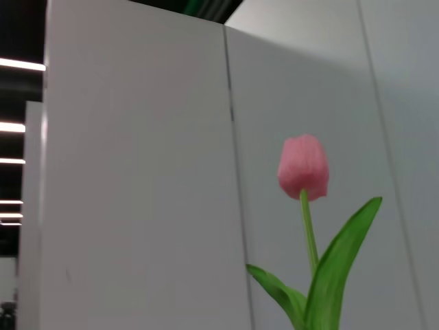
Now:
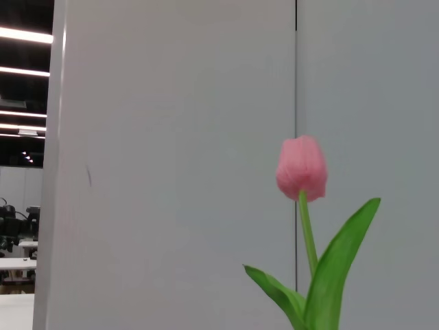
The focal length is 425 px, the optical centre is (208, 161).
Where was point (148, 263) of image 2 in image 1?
out of view
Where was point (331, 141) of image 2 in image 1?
[266, 226]
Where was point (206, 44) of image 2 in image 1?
[158, 155]
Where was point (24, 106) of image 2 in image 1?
out of view
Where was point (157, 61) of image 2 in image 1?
[117, 173]
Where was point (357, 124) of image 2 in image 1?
[285, 210]
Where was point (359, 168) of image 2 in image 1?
[290, 247]
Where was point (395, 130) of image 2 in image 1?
[314, 214]
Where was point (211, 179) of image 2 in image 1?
[168, 268]
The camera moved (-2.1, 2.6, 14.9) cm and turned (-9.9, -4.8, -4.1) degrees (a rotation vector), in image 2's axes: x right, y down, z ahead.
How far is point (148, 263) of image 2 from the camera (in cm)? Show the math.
Match in image 1: out of view, so can't triangulate
Estimated depth ≈ 61.8 cm
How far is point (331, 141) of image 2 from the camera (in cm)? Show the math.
Match in image 1: (266, 226)
Lens distortion: small
With the camera's turn undone = (266, 226) rotated by (9.9, 4.8, 4.1) degrees = (300, 158)
Parallax in x = 300 - 331 = -31 px
Pixels from centre = 300 - 208 = 92 px
Depth = (focal length * move right - pixels from centre * move ahead) / parallax = (425 * (-2.1) - 92 * 14.9) / (-31) = (-892.5 - 1370.8) / (-31) = -2263.3 / (-31) = 73.0 cm
